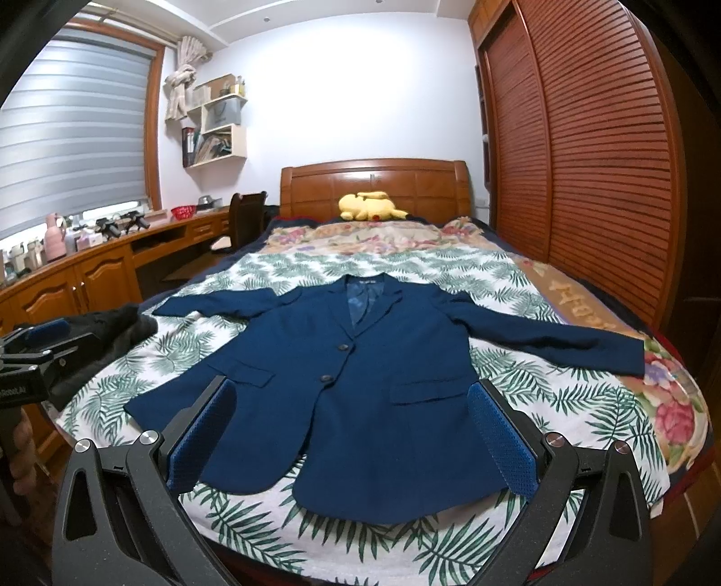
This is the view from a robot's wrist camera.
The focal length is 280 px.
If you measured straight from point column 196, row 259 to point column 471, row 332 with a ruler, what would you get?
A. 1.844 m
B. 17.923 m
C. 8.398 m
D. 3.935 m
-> A
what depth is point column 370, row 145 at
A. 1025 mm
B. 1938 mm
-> B
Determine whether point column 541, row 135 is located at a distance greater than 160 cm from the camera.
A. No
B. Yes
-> A
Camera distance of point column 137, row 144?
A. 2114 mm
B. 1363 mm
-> B
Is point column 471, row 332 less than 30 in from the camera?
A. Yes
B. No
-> A
